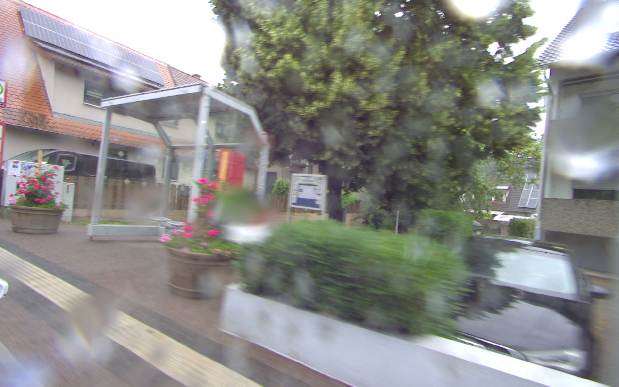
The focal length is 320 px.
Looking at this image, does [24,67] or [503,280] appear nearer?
[503,280]

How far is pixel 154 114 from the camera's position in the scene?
655cm

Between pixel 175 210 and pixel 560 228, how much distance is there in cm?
1402

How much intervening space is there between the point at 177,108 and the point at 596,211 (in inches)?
514

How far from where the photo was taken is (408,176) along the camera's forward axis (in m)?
7.97

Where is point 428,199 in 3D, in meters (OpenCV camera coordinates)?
(3.18, 0.16, 8.59)

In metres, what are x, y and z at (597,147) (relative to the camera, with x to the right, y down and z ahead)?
(9.67, -1.48, 10.80)

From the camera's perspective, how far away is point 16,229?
581 cm

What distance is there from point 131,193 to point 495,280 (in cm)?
1047

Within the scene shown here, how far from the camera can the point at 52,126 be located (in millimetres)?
12010

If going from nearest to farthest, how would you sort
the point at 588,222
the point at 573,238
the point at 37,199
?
the point at 37,199 → the point at 588,222 → the point at 573,238

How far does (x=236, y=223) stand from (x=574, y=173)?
14116mm

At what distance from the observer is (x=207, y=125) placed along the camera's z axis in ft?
15.0

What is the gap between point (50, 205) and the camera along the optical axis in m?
6.14

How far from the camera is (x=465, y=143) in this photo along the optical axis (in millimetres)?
11098

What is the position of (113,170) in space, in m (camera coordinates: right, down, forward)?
(-3.79, -0.42, 6.27)

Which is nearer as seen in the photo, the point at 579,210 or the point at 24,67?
the point at 579,210

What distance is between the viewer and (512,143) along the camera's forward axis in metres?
8.76

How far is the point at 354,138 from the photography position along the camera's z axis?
6.33 m

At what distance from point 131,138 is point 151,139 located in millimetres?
1097

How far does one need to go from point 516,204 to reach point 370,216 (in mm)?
35157

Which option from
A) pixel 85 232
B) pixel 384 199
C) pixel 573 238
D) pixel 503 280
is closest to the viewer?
pixel 503 280
